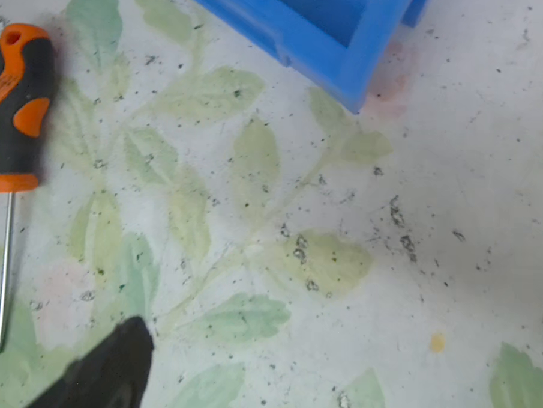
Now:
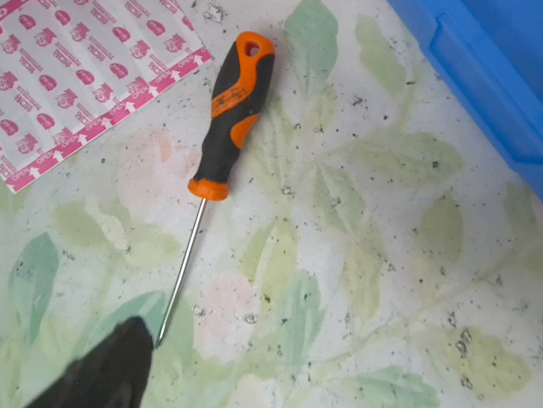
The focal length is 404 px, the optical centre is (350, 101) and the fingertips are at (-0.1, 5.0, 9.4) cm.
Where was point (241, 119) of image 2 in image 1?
[21, 105]
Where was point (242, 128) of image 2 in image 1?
[28, 115]
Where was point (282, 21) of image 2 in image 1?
[63, 10]
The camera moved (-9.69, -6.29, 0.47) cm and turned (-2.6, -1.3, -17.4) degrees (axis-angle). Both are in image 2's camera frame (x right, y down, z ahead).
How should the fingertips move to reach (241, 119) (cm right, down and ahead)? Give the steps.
In image 1: (21, 105)
Lens distortion: small
Without the rotation = (21, 105) rotated by (2.6, 1.3, 17.4) degrees = (50, -9)
Shift in x = 50 − 241 = -191 px
Pixels from centre = 50 − 350 = -300 px
Depth = (focal length × move right − pixels from centre × move ahead) / shift = (404 × (-9.69) − (-300) × 0.47) / (-191) = (-3914.76 − (-141)) / (-191) = -3773.76 / (-191) = 19.8 cm
Right of the camera = (x − centre x) × depth / focal length = (241 − 350) × 19.8 / 404 = -5.3 cm
Down from the camera = (y − centre y) × depth / focal length = (119 − 101) × 19.8 / 404 = 0.9 cm
Offset = (right, down, depth) − fingertips = (-5.3, 0.9, 19.8) − (-0.1, 5.0, 9.4) = (-5.2, -4.1, 10.4) cm
Is that point where the fingertips would close? no
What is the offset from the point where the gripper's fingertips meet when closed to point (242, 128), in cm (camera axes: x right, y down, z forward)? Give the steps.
In image 1: (28, 115)
Lens distortion: small
Without the rotation = (28, 115) rotated by (2.6, 1.3, 17.4) degrees = (54, 3)
Shift in x = 54 − 242 = -188 px
Pixels from centre = 54 − 350 = -296 px
Depth = (focal length × move right − pixels from centre × move ahead) / shift = (404 × (-9.69) − (-296) × 0.47) / (-188) = (-3914.76 − (-139.12)) / (-188) = -3775.64 / (-188) = 20.1 cm
Right of the camera = (x − centre x) × depth / focal length = (242 − 350) × 20.1 / 404 = -5.4 cm
Down from the camera = (y − centre y) × depth / focal length = (128 − 101) × 20.1 / 404 = 1.3 cm
Offset = (right, down, depth) − fingertips = (-5.4, 1.3, 20.1) − (-0.1, 5.0, 9.4) = (-5.3, -3.7, 10.7) cm
Is that point where the fingertips would close? no
